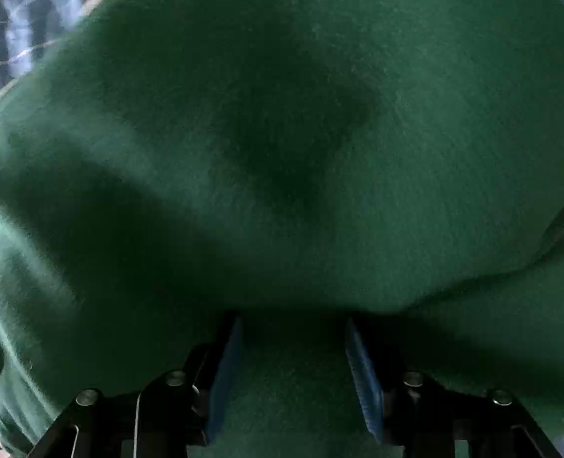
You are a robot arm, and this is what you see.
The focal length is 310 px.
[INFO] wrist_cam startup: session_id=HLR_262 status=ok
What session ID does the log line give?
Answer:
The session ID in the log line is HLR_262.
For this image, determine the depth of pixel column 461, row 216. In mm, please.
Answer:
101 mm.
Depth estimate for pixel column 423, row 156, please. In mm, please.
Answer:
105 mm.
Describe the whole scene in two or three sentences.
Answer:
A dark green piece of fabric with soft folds and shadows fills most of the view. Two dark gripper fingers reach in from the bottom edge, and a bit of bluish-grey material with pale lines shows in the top left corner.
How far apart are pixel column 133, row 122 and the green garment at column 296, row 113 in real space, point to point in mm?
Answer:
78 mm.
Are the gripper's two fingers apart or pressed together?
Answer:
Apart, with a gap between
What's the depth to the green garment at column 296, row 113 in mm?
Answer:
115 mm.
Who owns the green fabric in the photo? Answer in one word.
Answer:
Unknown
